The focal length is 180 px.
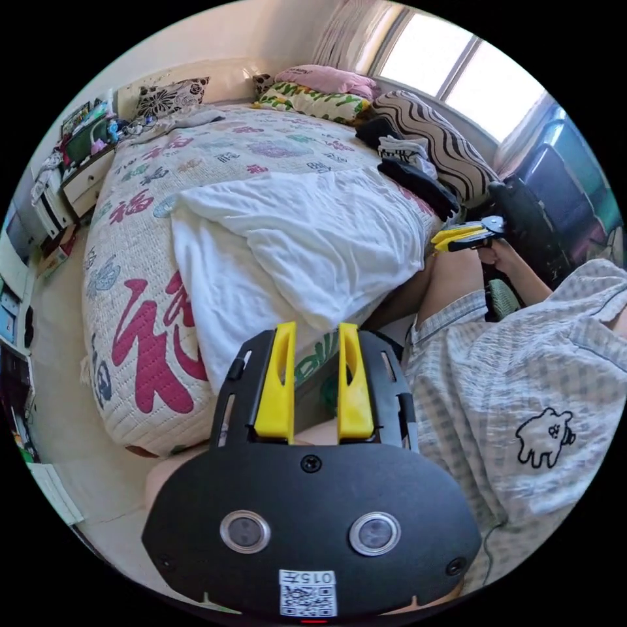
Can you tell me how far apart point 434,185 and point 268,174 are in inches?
22.42

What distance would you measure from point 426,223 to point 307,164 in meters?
0.387

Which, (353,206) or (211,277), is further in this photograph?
(353,206)

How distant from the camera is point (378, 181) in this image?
1.493 ft

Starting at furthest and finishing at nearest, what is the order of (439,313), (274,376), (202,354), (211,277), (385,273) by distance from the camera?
(439,313) → (385,273) → (211,277) → (202,354) → (274,376)

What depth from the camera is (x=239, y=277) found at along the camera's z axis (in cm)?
21.5

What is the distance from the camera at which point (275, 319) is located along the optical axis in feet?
0.700

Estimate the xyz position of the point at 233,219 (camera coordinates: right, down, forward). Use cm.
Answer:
(-12.7, -15.3, 23.9)

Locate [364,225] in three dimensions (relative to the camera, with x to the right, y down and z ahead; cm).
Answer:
(9.2, -17.9, 31.4)

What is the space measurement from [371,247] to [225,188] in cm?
29.7

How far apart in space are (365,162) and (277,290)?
646 millimetres

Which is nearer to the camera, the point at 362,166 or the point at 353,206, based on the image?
the point at 353,206

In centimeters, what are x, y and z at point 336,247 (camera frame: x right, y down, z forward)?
(3.1, -11.3, 26.9)

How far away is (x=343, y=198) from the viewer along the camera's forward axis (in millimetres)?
333

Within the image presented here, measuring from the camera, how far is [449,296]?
408 mm

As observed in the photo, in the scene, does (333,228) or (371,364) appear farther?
(333,228)

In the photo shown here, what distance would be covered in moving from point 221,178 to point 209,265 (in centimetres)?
27.7

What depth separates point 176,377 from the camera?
5.98 inches

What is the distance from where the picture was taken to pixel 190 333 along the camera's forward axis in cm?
16.8

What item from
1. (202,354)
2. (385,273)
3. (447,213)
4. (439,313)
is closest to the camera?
(202,354)

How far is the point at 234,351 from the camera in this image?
0.180 meters

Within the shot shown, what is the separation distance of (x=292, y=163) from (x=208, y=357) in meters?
0.507

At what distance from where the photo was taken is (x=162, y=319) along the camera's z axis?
163mm
